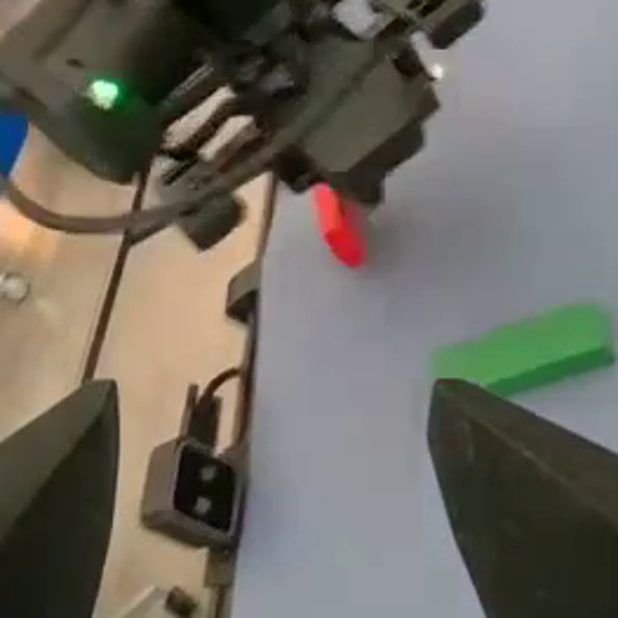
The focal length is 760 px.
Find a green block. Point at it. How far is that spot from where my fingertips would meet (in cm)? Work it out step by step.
Where the fingertips would meet: at (273, 410), depth ≈ 10.9 cm
Green block: at (551, 346), depth ≈ 30.4 cm
Forward = object depth - fingertip depth = 30.4 - 10.9 = 19.5 cm
Right of the fingertips ≈ 13.0 cm
Down from the fingertips ≈ 0.8 cm
Straight-line distance = √(forward² + right² + down²) = √(19.5² + 13.0² + 0.8²) = 23.4 cm
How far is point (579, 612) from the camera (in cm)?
7.1
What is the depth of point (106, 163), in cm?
29.2
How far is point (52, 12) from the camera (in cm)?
28.1
